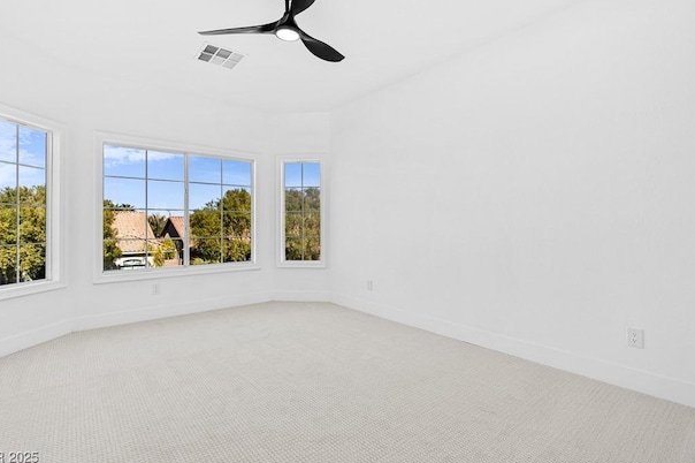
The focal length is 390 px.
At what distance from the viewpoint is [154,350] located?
137 inches

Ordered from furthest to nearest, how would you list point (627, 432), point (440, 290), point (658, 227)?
point (440, 290), point (658, 227), point (627, 432)

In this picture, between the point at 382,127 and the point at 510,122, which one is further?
the point at 382,127

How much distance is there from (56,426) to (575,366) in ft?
11.3

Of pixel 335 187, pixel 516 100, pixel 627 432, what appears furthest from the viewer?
pixel 335 187

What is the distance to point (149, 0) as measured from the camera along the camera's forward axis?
279cm

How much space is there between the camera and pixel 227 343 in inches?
144

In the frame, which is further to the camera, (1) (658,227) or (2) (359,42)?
(2) (359,42)

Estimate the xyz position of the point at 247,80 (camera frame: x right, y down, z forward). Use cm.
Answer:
(-112, -170, 432)

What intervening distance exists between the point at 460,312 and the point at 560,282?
1014mm

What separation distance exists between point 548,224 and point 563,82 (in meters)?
1.11

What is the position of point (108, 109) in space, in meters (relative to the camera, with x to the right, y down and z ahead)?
(-2.62, -1.33, 4.22)

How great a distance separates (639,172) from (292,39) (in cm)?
258

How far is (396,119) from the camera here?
4509 millimetres

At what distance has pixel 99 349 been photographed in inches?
137

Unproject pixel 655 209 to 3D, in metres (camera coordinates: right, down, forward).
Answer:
(2.03, -0.15, 2.60)

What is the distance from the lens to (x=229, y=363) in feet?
10.4

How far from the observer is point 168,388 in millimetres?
2668

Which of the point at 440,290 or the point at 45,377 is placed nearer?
the point at 45,377

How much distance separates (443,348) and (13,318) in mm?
3839

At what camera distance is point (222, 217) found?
526cm

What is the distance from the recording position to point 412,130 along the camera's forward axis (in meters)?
4.32

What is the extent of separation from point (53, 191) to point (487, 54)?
4423 millimetres
